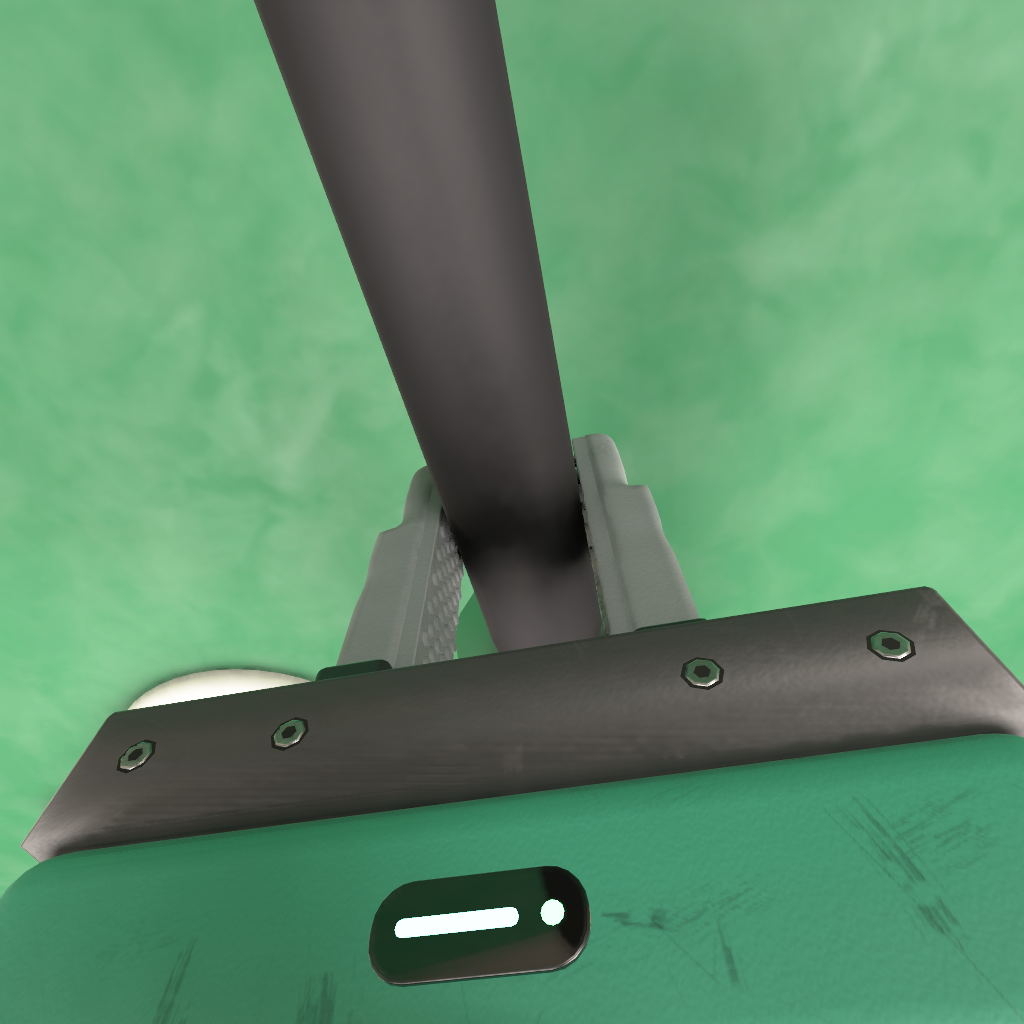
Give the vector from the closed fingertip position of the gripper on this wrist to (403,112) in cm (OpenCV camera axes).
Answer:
(-1.6, -4.4, -8.5)

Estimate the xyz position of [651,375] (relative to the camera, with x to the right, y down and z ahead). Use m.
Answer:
(0.060, -0.059, 0.263)

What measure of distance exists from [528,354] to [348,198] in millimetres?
37

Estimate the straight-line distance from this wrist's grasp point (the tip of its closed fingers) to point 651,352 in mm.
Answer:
124

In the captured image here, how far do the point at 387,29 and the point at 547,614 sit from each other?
0.372 ft

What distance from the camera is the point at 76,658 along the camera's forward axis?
13.81 inches

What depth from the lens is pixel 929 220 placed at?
0.23m

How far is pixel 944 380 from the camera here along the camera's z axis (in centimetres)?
26.5

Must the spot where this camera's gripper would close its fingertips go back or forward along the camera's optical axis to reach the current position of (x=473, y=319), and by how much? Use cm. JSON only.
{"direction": "back", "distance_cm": 6.7}

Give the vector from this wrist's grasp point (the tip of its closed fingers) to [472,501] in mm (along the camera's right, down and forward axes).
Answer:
(-10, 6, -40)

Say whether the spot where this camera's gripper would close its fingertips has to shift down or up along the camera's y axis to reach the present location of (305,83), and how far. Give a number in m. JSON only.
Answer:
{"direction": "up", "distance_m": 0.048}

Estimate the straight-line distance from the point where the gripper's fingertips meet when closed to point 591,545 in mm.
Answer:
47

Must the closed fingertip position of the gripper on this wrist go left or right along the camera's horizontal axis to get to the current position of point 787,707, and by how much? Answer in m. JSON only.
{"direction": "right", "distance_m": 0.027}

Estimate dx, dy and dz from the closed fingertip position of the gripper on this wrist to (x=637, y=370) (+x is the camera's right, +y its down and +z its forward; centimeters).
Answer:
(5.3, -5.3, 9.7)

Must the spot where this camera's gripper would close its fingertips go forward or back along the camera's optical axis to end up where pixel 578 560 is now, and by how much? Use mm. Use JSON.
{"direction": "back", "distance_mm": 21}

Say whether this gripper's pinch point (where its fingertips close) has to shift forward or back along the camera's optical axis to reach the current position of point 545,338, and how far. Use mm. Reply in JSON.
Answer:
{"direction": "back", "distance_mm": 54}

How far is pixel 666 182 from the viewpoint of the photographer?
224 mm

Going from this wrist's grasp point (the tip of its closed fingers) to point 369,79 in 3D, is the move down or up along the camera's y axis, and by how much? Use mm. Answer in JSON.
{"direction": "up", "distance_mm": 46}

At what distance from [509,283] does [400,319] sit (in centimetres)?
1.9

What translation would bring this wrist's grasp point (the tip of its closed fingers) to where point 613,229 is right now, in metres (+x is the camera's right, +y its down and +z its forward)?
(0.037, -0.100, 0.068)
